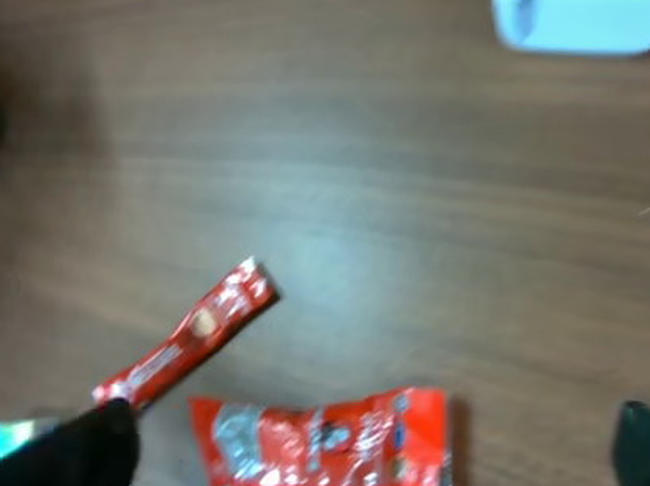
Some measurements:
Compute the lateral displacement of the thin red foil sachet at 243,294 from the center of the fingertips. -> left: 9.0 cm
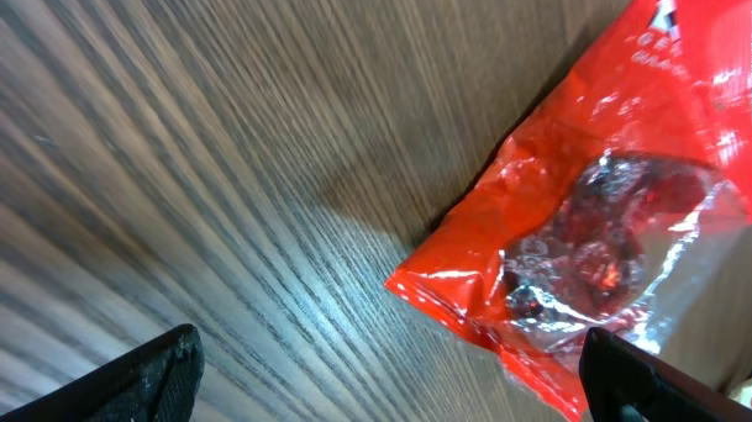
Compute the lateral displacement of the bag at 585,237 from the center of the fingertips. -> right: 6.3 cm
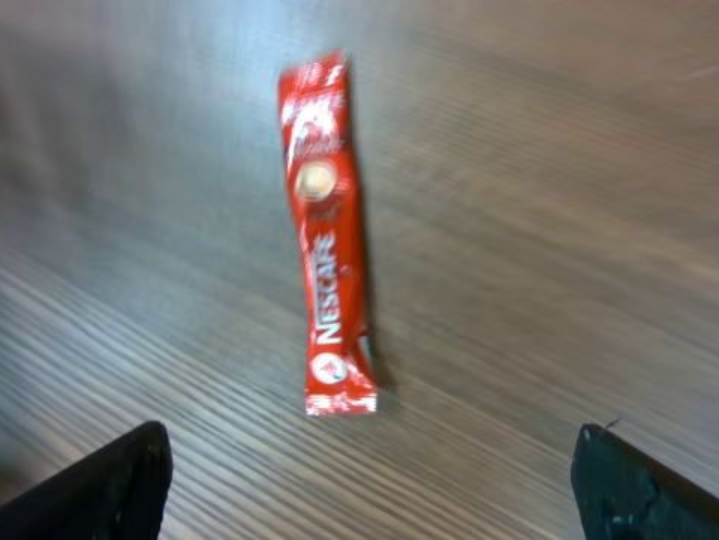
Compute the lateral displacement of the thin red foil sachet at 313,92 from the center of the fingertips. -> left: 2.7 cm
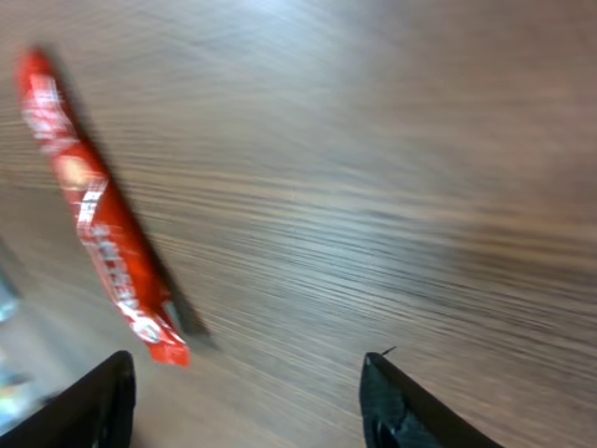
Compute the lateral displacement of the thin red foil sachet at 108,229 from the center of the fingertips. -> left: 6.4 cm
